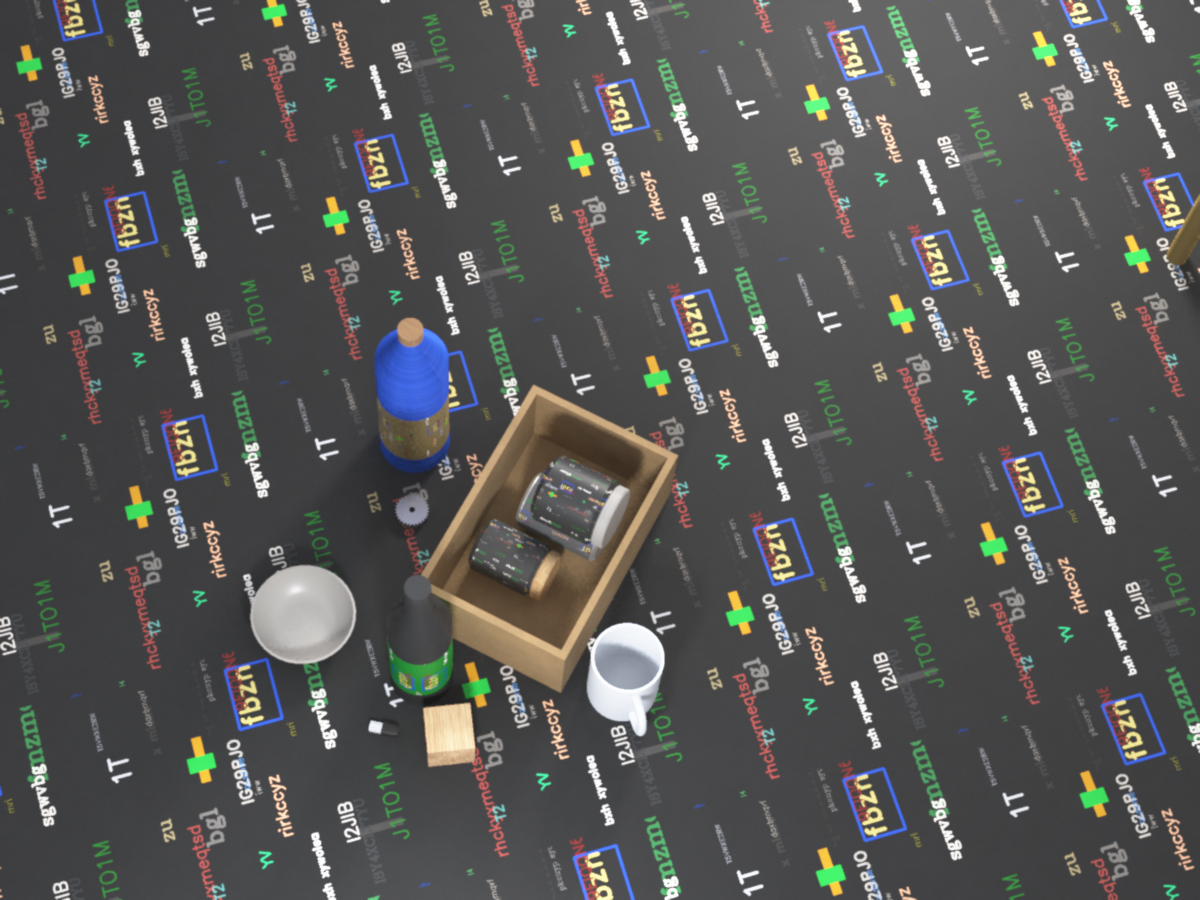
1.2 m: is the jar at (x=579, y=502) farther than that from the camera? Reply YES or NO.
YES
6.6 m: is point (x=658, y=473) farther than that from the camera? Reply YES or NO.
NO
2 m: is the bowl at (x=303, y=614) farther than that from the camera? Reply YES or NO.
YES
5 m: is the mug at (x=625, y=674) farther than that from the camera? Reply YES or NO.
NO
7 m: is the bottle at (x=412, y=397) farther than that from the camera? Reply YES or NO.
NO
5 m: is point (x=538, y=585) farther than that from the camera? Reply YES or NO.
NO
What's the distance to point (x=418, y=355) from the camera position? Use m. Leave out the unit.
2.72
